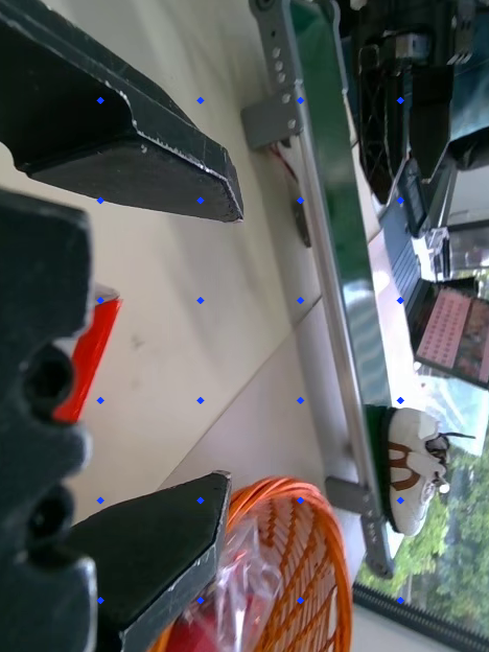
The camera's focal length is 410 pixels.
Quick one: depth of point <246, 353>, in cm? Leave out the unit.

40.8

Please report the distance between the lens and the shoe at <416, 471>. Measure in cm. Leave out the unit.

46.4

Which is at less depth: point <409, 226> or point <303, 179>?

point <303, 179>

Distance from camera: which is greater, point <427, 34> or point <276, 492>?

point <276, 492>

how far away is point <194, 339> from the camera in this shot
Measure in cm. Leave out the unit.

35.1

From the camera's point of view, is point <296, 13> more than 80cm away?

no

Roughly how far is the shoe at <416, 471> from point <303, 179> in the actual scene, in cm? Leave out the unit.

34.0

